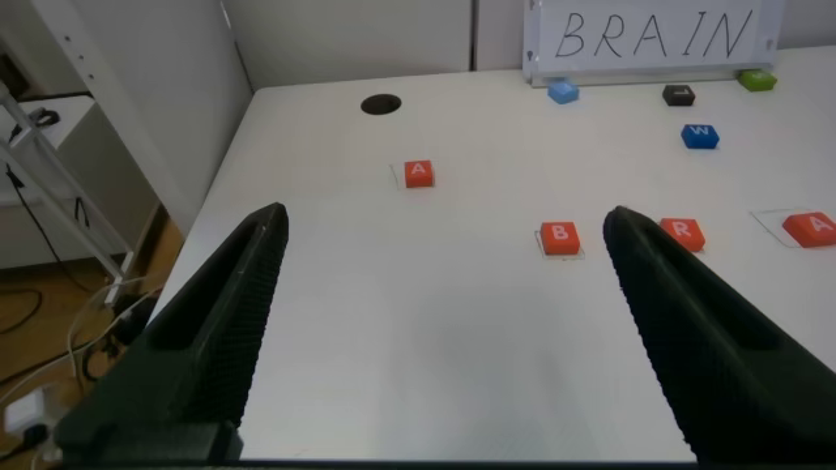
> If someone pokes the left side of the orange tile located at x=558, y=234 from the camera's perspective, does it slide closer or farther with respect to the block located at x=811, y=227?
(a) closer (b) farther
(a)
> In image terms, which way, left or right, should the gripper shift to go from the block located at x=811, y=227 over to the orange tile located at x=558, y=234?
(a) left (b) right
(a)
